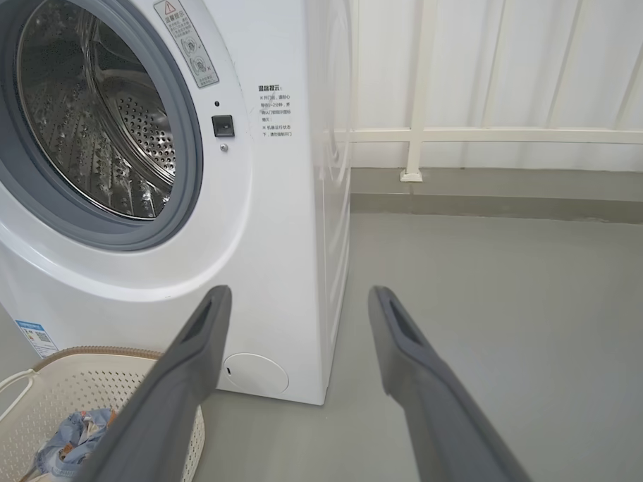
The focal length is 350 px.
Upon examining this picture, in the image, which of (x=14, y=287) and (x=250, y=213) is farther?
(x=14, y=287)

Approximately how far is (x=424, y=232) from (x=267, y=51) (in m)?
0.83

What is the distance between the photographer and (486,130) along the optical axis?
1.06m

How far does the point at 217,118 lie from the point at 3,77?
317 millimetres

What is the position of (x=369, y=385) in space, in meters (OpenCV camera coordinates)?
(0.080, 0.245, 0.602)

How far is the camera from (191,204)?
0.40 metres

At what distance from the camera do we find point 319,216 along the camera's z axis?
0.38m

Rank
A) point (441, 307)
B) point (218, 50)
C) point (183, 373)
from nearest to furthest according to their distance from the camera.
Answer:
point (183, 373) < point (218, 50) < point (441, 307)

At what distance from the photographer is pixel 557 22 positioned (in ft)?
2.99

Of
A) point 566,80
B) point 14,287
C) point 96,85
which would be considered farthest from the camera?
point 566,80

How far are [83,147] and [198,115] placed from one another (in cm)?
33.5

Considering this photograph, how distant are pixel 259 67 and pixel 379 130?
861 millimetres

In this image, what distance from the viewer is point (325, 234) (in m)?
0.42

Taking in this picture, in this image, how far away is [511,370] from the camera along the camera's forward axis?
0.62 meters

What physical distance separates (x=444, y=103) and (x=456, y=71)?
90 millimetres

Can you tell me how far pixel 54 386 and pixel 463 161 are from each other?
1.22 meters

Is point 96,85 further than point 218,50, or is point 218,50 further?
point 96,85

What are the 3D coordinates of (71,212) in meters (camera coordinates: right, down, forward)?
(-0.353, -0.040, 0.458)

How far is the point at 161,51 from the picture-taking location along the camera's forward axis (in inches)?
12.24

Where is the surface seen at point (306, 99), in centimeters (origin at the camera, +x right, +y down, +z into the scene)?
(-1.4, -12.3, 30.4)

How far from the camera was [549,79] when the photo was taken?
3.230 ft

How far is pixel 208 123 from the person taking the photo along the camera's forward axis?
0.34m

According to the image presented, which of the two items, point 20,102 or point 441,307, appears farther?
point 441,307
